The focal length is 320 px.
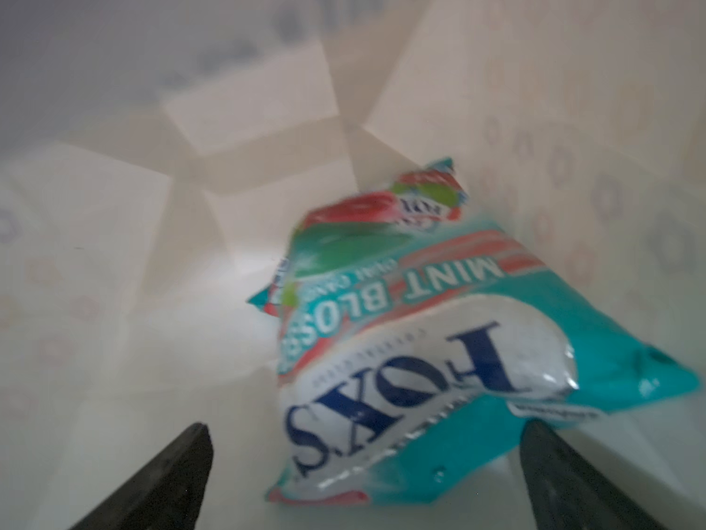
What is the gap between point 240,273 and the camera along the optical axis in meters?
0.193

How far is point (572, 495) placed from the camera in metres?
0.072

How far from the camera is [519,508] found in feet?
0.360

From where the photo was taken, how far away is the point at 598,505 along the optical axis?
0.064 meters

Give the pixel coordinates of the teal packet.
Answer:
(454, 369)

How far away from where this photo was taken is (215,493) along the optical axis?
0.125 metres

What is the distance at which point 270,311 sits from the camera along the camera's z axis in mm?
169

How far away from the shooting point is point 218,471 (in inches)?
5.09
